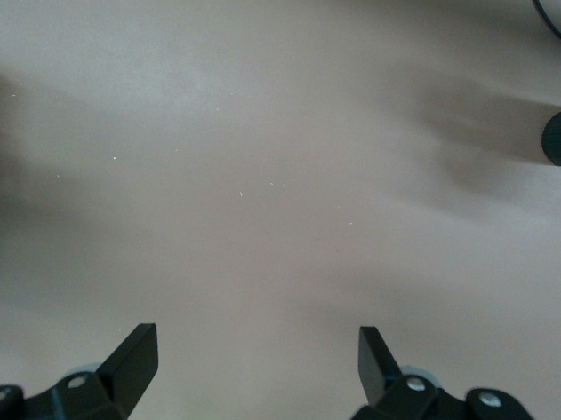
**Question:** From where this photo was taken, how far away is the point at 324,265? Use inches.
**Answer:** 23.5 inches

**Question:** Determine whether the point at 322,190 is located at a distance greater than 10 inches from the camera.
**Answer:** yes

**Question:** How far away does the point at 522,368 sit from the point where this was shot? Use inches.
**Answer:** 24.5 inches

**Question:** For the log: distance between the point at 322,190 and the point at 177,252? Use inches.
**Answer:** 10.7 inches

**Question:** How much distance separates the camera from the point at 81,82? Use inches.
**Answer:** 21.9 inches

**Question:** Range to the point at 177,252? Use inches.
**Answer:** 23.5 inches

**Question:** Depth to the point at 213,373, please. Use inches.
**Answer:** 24.9 inches

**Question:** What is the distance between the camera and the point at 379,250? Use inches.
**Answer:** 23.3 inches

